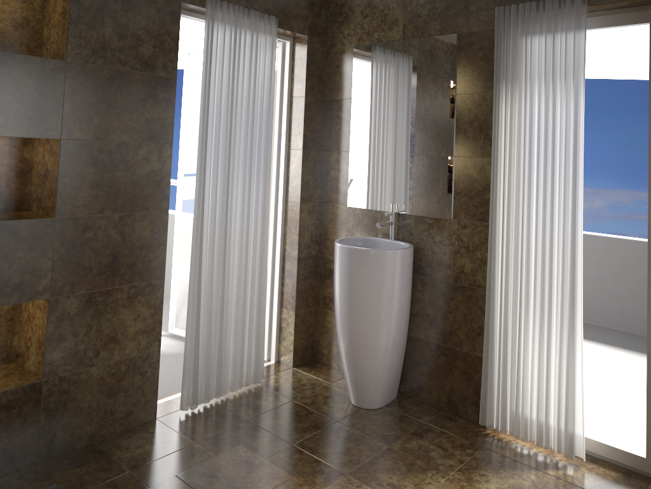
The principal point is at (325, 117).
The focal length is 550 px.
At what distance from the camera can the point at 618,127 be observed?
640 inches

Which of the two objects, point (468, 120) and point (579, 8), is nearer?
point (579, 8)

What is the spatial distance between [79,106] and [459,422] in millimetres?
2555

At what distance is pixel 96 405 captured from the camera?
8.59ft

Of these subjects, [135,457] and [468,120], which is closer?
[135,457]

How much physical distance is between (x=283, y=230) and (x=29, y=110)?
1.86m

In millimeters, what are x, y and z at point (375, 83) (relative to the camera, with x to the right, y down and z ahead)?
(324, -226, 3566)

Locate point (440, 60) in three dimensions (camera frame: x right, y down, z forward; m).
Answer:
(0.68, -0.34, 3.26)

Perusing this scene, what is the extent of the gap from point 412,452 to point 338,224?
4.65 ft

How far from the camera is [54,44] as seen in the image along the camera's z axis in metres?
2.62

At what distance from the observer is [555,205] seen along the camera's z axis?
2761 mm

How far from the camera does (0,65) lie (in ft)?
7.62

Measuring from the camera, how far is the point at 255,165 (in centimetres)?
335

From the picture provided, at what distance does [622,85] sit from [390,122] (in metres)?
15.4

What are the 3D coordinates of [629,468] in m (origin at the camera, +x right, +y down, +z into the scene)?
(1.42, 1.64, 2.58)

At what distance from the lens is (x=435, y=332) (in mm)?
3156

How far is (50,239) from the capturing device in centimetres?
247

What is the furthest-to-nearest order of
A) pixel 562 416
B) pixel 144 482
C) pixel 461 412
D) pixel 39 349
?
pixel 461 412 > pixel 562 416 > pixel 39 349 > pixel 144 482

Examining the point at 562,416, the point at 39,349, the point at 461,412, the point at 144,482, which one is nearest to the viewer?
the point at 144,482

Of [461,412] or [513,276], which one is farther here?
[461,412]

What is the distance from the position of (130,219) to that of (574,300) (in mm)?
2206

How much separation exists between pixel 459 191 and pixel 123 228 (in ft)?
5.96

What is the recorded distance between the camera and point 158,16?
2.88 meters
